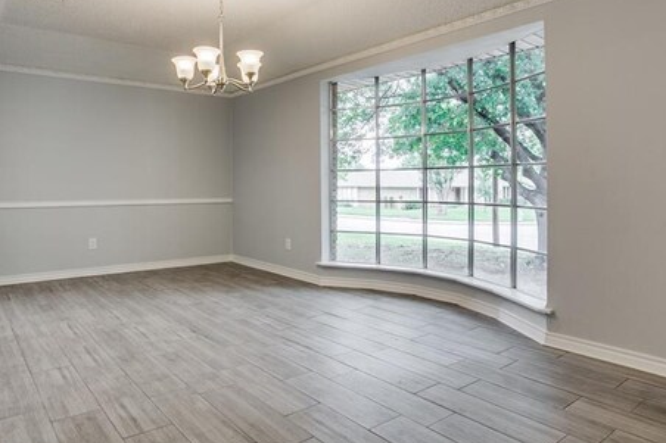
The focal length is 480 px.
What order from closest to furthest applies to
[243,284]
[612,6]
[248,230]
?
[612,6], [243,284], [248,230]

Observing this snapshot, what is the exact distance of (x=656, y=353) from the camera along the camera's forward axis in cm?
297

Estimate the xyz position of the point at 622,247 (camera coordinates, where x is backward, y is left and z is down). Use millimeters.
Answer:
(-3068, -1737, 149)

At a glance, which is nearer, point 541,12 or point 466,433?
point 466,433

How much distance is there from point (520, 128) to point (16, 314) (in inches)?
172

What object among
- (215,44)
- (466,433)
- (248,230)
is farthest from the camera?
(248,230)

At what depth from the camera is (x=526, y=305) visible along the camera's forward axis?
356 cm

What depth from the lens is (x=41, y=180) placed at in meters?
5.11

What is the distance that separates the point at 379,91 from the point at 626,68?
2.40 meters

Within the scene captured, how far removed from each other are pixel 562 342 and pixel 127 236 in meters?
4.73

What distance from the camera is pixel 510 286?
13.2 ft

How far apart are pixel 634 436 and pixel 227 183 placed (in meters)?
5.32

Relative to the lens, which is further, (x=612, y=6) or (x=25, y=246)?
(x=25, y=246)

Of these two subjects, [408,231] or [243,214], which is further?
[243,214]

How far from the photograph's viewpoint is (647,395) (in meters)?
2.67

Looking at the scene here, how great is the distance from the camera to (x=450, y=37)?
3.91m

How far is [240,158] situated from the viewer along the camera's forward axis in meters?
6.38

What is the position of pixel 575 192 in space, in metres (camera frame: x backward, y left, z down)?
(-3.25, -1.57, -0.20)

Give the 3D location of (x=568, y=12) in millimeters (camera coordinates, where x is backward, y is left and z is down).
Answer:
(-3192, -1536, -1382)

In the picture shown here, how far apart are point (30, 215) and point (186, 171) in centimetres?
190

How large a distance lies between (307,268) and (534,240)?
2.46 m

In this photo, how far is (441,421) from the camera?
2.30m

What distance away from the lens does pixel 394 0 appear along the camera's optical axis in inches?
135
